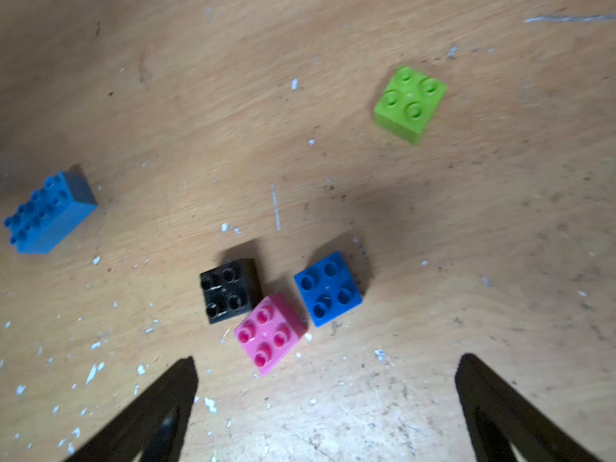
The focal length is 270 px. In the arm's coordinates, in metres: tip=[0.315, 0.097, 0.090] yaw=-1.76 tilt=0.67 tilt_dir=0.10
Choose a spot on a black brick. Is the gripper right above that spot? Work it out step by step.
Black brick: pixel (229, 290)
Spot straight below the gripper: (347, 325)
Error right in the picture ~ -0.072 m
Error up in the picture ~ 0.020 m
Picture right, in the arm's axes = (cos(yaw), sin(yaw)) = (cos(-1.76), sin(-1.76)) = (-0.188, -0.982)
Picture up, in the arm's axes = (-sin(yaw), cos(yaw)) = (0.982, -0.188)
Move = error right * picture right + error up * picture up = -0.072 * (-0.188, -0.982) + 0.020 * (0.982, -0.188) = (0.033, 0.067) m
Target = tip + move = (0.315, 0.097) + (0.033, 0.067) = (0.348, 0.164) m
Length of the move = sqrt(0.033**2 + 0.067**2) = 0.075 m
Lined up (within 0.02 m)? 0.075 >= 0.02, so no
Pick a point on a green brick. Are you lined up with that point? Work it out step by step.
Green brick: pixel (410, 105)
Spot straight below the gripper: (347, 325)
Error right in the picture ~ 0.042 m
Error up in the picture ~ 0.120 m
Picture right, in the arm's axes = (cos(yaw), sin(yaw)) = (cos(-1.76), sin(-1.76)) = (-0.188, -0.982)
Picture up, in the arm's axes = (-sin(yaw), cos(yaw)) = (0.982, -0.188)
Move = error right * picture right + error up * picture up = 0.042 * (-0.188, -0.982) + 0.120 * (0.982, -0.188) = (0.110, -0.064) m
Target = tip + move = (0.315, 0.097) + (0.110, -0.064) = (0.425, 0.033) m
Length of the move = sqrt(0.110**2 + (-0.064)**2) = 0.127 m
Lined up (within 0.02 m)? 0.127 >= 0.02, so no
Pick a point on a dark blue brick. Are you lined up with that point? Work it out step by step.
Dark blue brick: pixel (328, 288)
Spot straight below the gripper: (347, 325)
Error right in the picture ~ -0.008 m
Error up in the picture ~ 0.022 m
Picture right, in the arm's axes = (cos(yaw), sin(yaw)) = (cos(-1.76), sin(-1.76)) = (-0.188, -0.982)
Picture up, in the arm's axes = (-sin(yaw), cos(yaw)) = (0.982, -0.188)
Move = error right * picture right + error up * picture up = -0.008 * (-0.188, -0.982) + 0.022 * (0.982, -0.188) = (0.023, 0.004) m
Target = tip + move = (0.315, 0.097) + (0.023, 0.004) = (0.338, 0.101) m
Length of the move = sqrt(0.023**2 + 0.004**2) = 0.023 m
Lined up (within 0.02 m)? 0.023 >= 0.02, so no
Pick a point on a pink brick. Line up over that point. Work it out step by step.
Pink brick: pixel (270, 333)
Spot straight below the gripper: (347, 325)
Error right in the picture ~ -0.044 m
Error up in the picture ~ -0.003 m
Picture right, in the arm's axes = (cos(yaw), sin(yaw)) = (cos(-1.76), sin(-1.76)) = (-0.188, -0.982)
Picture up, in the arm's axes = (-sin(yaw), cos(yaw)) = (0.982, -0.188)
Move = error right * picture right + error up * picture up = -0.044 * (-0.188, -0.982) + (-0.003) * (0.982, -0.188) = (0.005, 0.044) m
Target = tip + move = (0.315, 0.097) + (0.005, 0.044) = (0.320, 0.141) m
Length of the move = sqrt(0.005**2 + 0.044**2) = 0.044 m
Lined up before the move (within 0.02 m)? 0.044 >= 0.02, so no
